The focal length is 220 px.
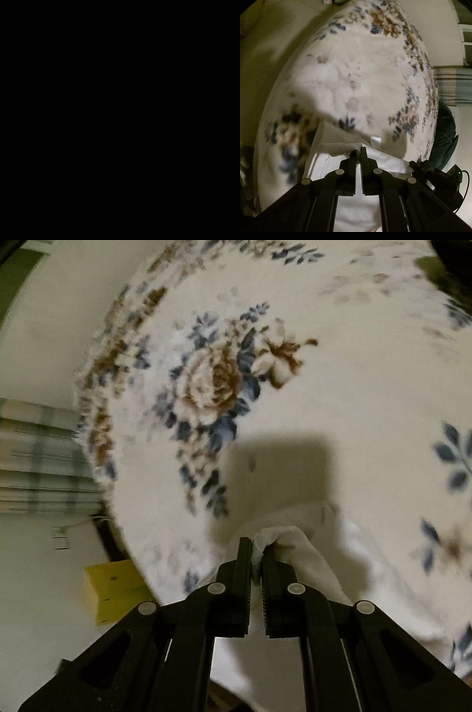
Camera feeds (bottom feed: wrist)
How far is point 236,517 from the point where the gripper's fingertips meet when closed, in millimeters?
69

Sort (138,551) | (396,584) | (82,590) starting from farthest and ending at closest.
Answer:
(82,590), (138,551), (396,584)

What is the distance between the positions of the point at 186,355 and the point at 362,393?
0.214 meters

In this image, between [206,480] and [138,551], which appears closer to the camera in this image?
[206,480]

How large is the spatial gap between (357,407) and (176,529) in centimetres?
22.1

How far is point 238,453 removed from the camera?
7.78 inches

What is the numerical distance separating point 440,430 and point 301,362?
0.127m

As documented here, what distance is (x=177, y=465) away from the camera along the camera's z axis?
0.792 feet

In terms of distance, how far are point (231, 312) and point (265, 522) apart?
0.797 ft

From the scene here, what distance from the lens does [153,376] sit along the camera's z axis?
28.6cm

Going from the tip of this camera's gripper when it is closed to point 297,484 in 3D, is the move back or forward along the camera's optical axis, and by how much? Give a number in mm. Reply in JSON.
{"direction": "forward", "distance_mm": 39}

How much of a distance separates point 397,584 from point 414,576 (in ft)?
0.049

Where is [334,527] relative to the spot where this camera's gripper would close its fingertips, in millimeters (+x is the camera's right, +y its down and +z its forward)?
(58, -4, 19)

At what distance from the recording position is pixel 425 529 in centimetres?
10.7

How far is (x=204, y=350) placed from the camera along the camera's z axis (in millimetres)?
233

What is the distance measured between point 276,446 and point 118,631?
16.3 centimetres

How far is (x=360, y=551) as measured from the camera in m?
0.130

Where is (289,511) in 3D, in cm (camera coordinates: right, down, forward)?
(4.1, 2.7, 16.7)

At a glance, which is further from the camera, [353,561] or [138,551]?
[138,551]

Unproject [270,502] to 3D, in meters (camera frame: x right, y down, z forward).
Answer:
(0.028, 0.022, 0.178)

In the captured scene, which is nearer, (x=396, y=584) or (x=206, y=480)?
(x=396, y=584)

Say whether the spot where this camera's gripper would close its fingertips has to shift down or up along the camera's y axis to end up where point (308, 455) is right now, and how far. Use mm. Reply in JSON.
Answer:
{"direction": "up", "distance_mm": 57}

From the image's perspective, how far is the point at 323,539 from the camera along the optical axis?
15.0cm

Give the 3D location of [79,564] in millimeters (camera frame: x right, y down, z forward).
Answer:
(-1005, 539, 1060)

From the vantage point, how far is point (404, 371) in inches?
4.67

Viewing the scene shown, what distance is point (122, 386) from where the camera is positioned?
1.134 ft

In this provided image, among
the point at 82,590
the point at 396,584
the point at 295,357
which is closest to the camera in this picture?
the point at 396,584
